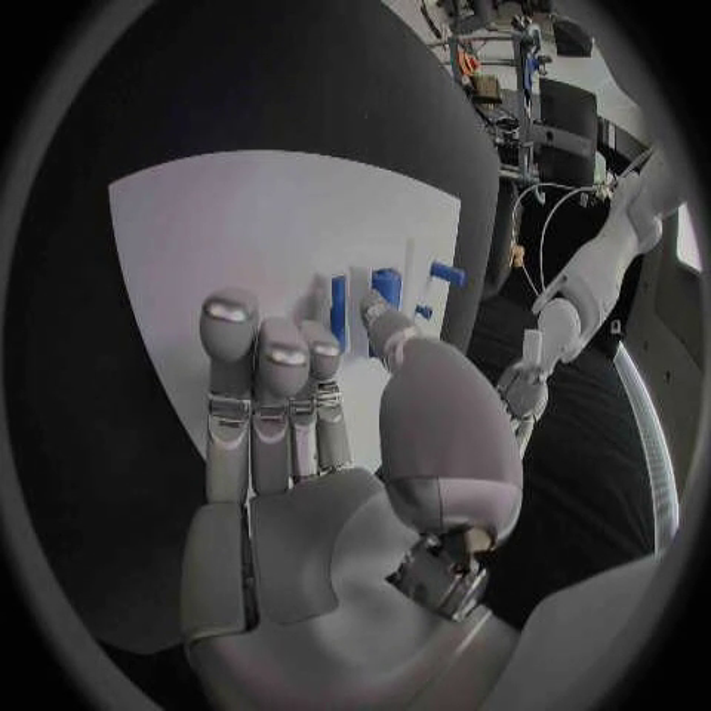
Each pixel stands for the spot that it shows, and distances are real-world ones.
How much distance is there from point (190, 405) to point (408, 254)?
0.725 ft

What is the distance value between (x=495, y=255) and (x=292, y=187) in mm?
1512

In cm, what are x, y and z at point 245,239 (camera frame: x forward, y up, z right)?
(9.6, 5.2, -5.8)

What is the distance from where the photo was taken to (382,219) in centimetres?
15.9

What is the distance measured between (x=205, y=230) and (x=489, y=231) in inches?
25.81

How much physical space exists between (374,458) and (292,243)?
0.305 meters

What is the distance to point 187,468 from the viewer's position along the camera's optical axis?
11.8 cm

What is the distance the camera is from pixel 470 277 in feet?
1.389

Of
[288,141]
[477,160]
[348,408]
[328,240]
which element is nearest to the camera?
[288,141]

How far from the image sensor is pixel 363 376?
0.216 m

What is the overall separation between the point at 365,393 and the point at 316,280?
128mm

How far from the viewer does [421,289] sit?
9.48 inches

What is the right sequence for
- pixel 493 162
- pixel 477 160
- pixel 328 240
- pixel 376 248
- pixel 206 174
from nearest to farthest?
pixel 206 174, pixel 328 240, pixel 376 248, pixel 477 160, pixel 493 162

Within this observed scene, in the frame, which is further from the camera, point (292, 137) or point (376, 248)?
point (376, 248)

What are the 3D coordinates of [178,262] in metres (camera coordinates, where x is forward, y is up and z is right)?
(0.076, 0.037, -0.087)

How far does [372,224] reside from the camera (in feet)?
0.501

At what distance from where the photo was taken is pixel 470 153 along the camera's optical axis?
241 millimetres

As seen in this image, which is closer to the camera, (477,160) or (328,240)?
(328,240)

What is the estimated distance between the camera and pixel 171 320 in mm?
81

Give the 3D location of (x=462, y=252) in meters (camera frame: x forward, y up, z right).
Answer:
(0.337, 0.161, 0.223)

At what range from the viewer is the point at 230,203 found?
0.273 ft

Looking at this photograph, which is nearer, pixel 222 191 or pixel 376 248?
pixel 222 191

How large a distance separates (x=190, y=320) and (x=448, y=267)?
25.6cm
